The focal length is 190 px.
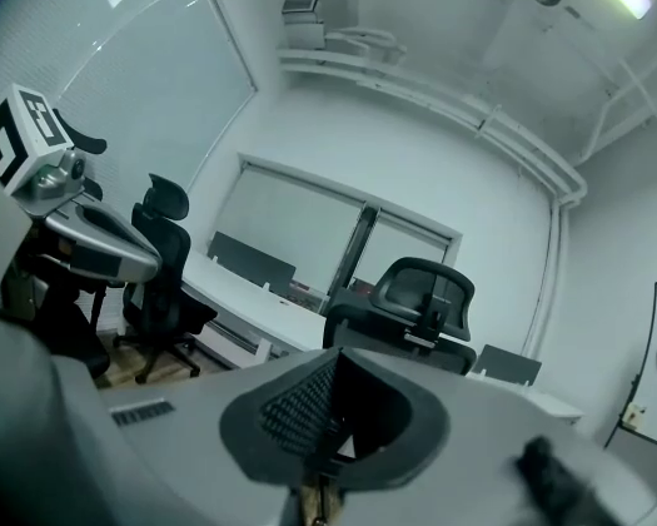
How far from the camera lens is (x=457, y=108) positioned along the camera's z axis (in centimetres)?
122.1

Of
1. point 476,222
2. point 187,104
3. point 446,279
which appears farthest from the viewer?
point 476,222

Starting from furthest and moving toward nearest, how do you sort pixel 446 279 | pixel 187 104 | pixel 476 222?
pixel 476 222
pixel 187 104
pixel 446 279

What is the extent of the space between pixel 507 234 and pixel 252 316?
2.22 metres

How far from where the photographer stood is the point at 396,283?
0.54m

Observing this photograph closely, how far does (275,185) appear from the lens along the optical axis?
70.16 inches

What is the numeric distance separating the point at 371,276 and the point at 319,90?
2.16m

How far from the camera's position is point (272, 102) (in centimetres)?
170.1

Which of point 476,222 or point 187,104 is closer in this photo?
point 187,104

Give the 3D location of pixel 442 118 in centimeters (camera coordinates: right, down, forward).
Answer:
(122.7, -157.4, 153.5)

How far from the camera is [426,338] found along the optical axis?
18.06 inches

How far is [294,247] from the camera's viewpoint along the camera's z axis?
1.72 meters

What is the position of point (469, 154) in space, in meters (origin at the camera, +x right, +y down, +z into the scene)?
(1.449, -1.113, 1.484)

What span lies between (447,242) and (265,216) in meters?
1.77

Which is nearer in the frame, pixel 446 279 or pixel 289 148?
pixel 446 279

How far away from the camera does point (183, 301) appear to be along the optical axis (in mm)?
967

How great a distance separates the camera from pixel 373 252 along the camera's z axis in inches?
66.21

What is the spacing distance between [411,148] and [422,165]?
216 mm

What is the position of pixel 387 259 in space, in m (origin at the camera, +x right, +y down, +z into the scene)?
(0.532, -0.027, 1.660)

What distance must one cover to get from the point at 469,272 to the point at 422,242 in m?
0.51

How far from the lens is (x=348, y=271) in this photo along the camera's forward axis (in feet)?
5.63

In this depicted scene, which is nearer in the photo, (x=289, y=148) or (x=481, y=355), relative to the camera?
(x=481, y=355)

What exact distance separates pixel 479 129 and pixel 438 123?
0.45 m
